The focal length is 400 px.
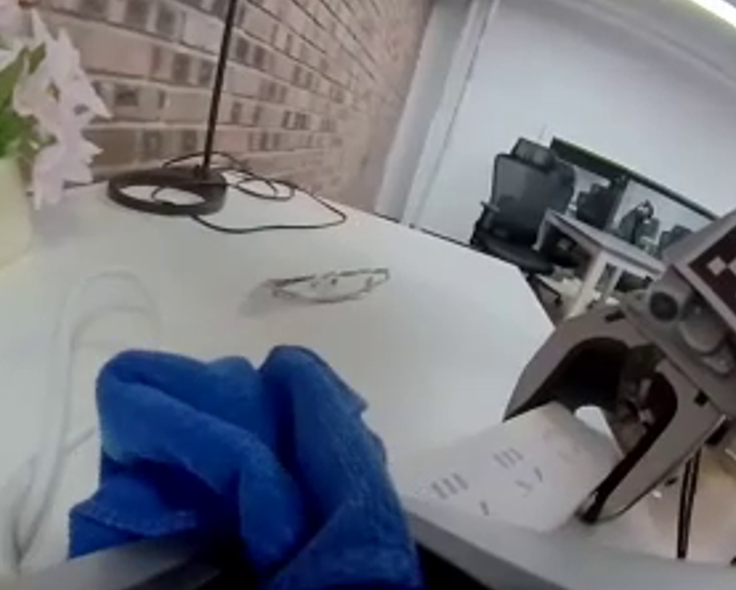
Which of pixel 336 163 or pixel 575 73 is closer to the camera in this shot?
pixel 336 163

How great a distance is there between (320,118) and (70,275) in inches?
47.07

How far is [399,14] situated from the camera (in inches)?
75.46

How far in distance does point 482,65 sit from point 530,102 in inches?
20.62

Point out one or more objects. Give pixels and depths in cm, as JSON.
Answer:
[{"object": "blue cloth", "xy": [245, 466], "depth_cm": 8.4}]

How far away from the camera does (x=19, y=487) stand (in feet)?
0.36

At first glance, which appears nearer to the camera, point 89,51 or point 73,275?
point 73,275

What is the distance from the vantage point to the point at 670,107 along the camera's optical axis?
3.05m

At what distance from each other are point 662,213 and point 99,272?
450.6cm

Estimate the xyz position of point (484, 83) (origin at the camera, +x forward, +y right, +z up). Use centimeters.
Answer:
(324.3, 103.7, 182.7)

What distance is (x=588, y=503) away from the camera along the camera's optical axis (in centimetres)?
19.8

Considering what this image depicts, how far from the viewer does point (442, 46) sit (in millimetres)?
3184

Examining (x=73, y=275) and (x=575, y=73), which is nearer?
(x=73, y=275)

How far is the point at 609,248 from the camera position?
6.252 ft

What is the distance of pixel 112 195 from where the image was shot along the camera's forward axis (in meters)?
0.40

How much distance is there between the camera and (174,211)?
1.342 ft

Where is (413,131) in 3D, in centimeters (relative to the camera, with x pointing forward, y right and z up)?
(347.8, 42.1, 146.5)

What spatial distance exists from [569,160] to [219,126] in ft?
11.69
